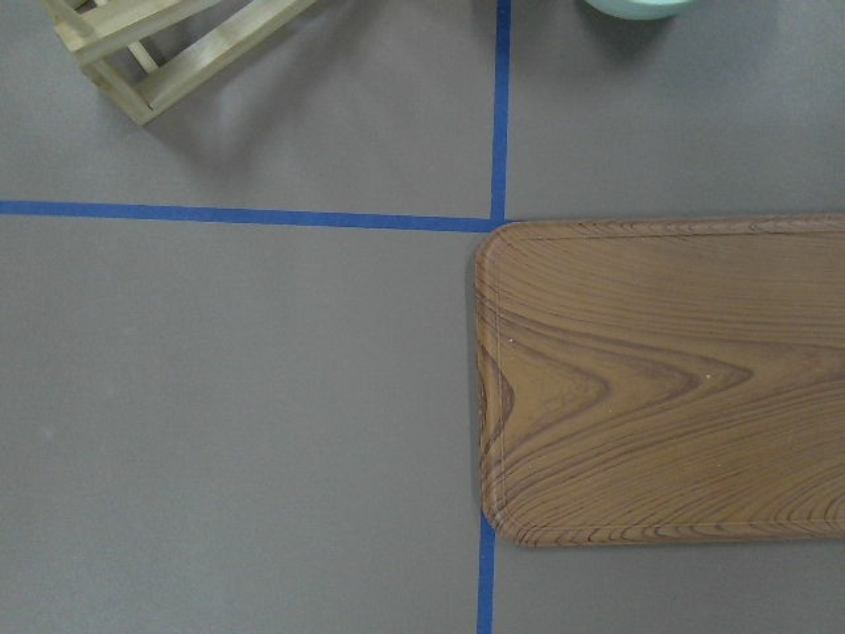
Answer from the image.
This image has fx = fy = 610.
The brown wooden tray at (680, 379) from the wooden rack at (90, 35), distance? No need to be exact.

Approximately 16 in.

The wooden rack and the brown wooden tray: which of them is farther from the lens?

The brown wooden tray.

